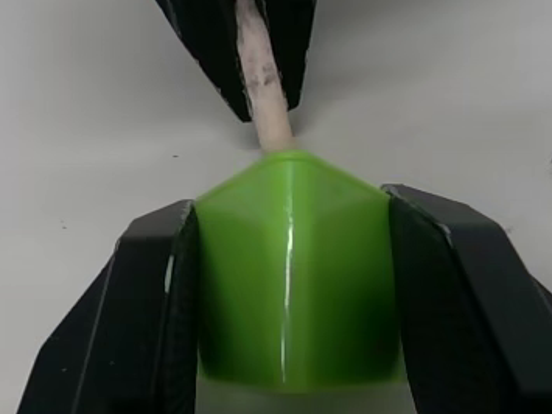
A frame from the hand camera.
depth to the surface at (x=129, y=134) (m): 0.11
camera range to the surface at (x=271, y=389) (m): 0.08
range to the surface at (x=434, y=268) (m): 0.08
range the surface at (x=289, y=44) to the surface at (x=434, y=268) (m): 0.04
sensor-to-surface at (x=534, y=296) distance (m): 0.07
